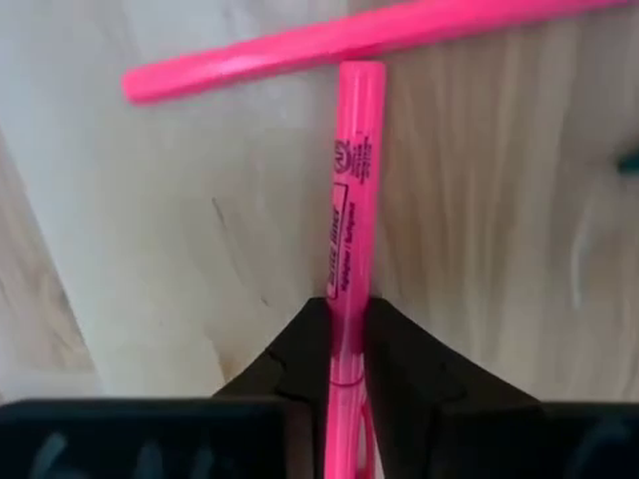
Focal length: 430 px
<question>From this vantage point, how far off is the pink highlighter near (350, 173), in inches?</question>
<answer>~3.4 inches</answer>
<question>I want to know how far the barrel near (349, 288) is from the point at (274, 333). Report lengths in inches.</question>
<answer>~1.1 inches</answer>
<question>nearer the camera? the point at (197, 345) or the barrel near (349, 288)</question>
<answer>the barrel near (349, 288)</answer>
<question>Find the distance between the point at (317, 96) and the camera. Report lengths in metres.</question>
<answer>~0.086 metres</answer>
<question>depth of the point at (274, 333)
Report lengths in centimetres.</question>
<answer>~11.2 centimetres</answer>
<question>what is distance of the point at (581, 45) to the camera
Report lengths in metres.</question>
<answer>~0.076 metres</answer>
